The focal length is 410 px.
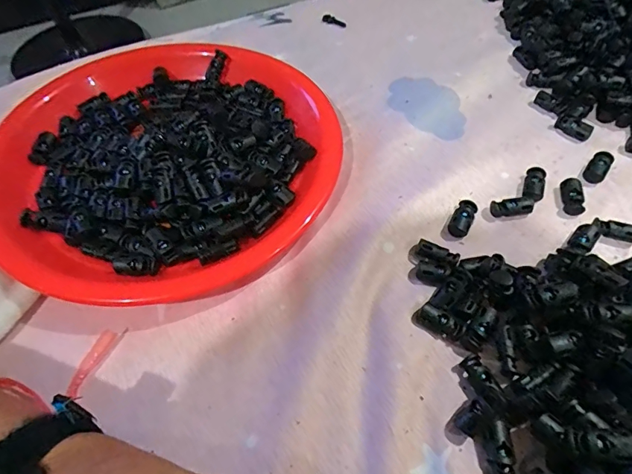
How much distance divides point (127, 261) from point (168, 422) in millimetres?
105

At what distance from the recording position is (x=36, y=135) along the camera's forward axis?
0.32 meters

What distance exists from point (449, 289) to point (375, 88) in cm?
21.0

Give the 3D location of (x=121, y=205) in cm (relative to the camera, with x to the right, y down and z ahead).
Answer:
(-13.7, -2.2, 29.2)

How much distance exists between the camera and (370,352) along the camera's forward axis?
240 mm

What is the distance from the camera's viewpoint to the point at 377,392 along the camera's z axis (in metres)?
0.23

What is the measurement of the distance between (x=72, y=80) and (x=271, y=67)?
0.554 feet

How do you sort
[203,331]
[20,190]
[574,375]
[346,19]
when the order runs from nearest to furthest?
[574,375] → [203,331] → [20,190] → [346,19]

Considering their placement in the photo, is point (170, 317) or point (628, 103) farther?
point (628, 103)

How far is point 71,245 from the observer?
0.915 feet

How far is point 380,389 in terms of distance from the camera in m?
0.23

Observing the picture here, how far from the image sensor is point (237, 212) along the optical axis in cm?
27.2

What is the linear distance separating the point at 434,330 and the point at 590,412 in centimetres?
8.2

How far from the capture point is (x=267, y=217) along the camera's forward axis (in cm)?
28.7

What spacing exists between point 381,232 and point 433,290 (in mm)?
50

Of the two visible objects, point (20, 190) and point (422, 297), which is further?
point (20, 190)

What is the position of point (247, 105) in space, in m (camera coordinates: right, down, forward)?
(-0.059, -0.113, 0.358)

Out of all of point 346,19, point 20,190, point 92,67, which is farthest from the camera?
point 346,19

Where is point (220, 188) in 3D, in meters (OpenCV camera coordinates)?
(-0.064, -0.033, 0.280)

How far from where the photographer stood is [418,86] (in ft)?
1.21

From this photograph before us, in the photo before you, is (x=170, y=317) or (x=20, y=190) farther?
(x=20, y=190)

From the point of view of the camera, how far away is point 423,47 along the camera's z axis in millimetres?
405

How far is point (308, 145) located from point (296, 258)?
9.8cm
